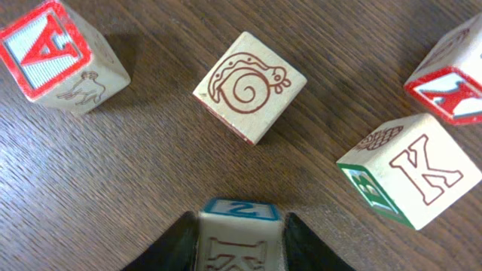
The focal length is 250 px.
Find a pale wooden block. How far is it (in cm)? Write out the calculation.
Location: (242, 224)
Edge pixels: (199, 234), (281, 234)
Size in the image = 281 - 199 = 82 px
Actual size ~ 2.9 cm
Distance from the camera = focal length * actual size / size in the image = 250 * 2.9 / 82 = 8.8 cm
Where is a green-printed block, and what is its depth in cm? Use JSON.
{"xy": [357, 173], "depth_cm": 10.0}
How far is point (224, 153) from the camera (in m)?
0.120
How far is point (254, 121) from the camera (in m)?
0.089
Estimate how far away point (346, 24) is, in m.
0.125
